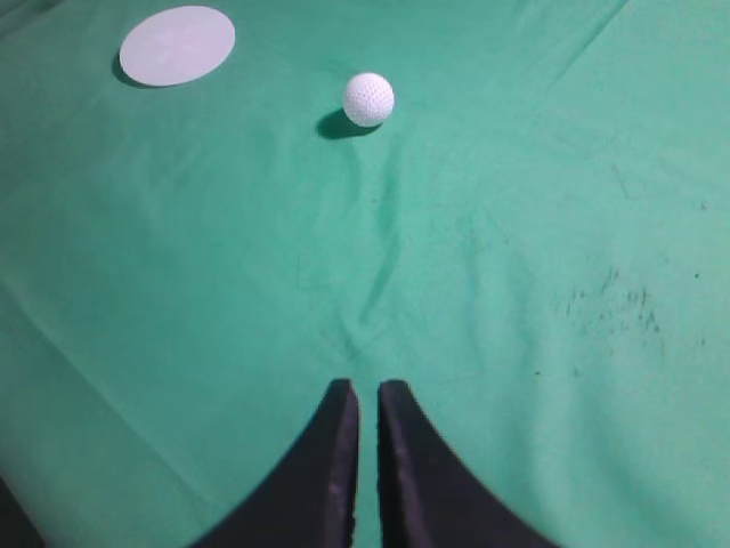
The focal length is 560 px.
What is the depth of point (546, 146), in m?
0.407
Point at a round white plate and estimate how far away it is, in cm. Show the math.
Pixel: (176, 46)
Endpoints: (119, 60), (233, 31)
Size in pixels = sqrt((233 - 119)^2 + (60 - 31)^2) = 118 px
Physical size: about 12.0 cm
Distance from the camera = focal length * physical size / size in pixels = 560 * 12.0 / 118 = 56.9 cm
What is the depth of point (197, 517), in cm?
29.3
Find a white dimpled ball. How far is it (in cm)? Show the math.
Pixel: (368, 94)
Endpoints: (368, 73), (368, 127)
Size in pixels = 127 - 73 = 54 px
Physical size: about 4.0 cm
Distance from the camera = focal length * physical size / size in pixels = 560 * 4.0 / 54 = 41.5 cm
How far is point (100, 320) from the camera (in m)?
0.388
